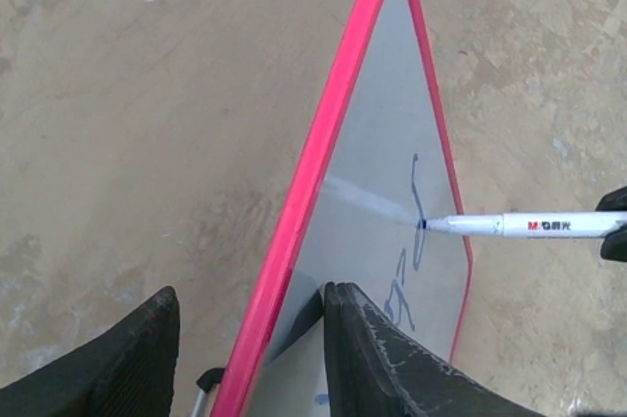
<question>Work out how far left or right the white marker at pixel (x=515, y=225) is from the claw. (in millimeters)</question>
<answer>That's 92 millimeters right.</answer>
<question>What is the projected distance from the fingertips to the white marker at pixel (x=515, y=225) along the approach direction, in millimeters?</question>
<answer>That'd be 61 millimeters.</answer>
